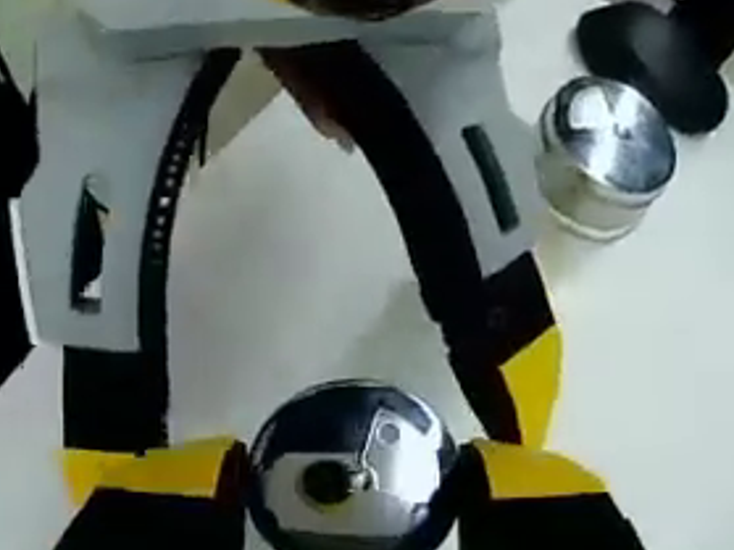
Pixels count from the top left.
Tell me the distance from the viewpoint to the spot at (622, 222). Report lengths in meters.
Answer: I'd say 0.228 meters.
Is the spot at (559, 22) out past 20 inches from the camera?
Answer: No.
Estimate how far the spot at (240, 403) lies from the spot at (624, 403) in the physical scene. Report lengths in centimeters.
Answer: Best guess: 14.9 centimeters.
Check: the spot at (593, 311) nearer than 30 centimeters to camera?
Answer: Yes.
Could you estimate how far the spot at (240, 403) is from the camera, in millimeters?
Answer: Roughly 193 millimeters.
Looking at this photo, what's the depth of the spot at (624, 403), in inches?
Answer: It's 8.0 inches away.
